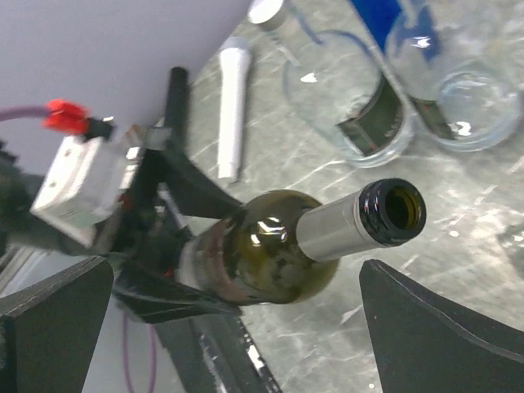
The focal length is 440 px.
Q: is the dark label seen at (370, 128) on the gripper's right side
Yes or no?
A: Yes.
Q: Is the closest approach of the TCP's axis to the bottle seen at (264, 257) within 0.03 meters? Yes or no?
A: No.
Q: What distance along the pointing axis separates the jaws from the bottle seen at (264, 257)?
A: The bottle seen at (264, 257): 0.058 meters.
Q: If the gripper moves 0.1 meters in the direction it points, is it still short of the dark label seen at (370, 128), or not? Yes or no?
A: Yes.
